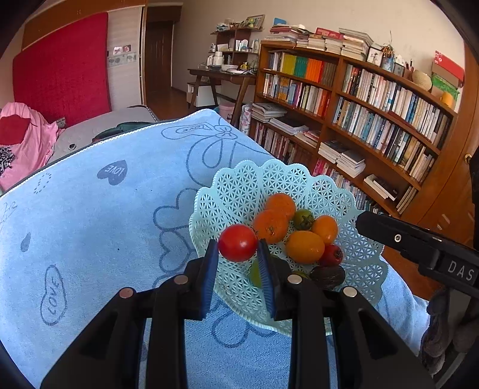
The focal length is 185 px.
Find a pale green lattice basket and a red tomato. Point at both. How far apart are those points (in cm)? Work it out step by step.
Pale green lattice basket: pixel (239, 194), depth ≈ 22.9 cm
Red tomato: pixel (237, 242), depth ≈ 11.6 cm
Difference in the image plane ≈ 3.2 cm
Depth difference = 22.9 - 11.6 = 11.3 cm
Straight-line distance = sqrt(difference in the image plane^2 + depth difference^2) = sqrt(3.2^2 + 11.3^2) = 11.7 cm
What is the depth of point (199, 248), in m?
0.138
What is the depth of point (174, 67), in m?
3.878
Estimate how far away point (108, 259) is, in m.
0.170
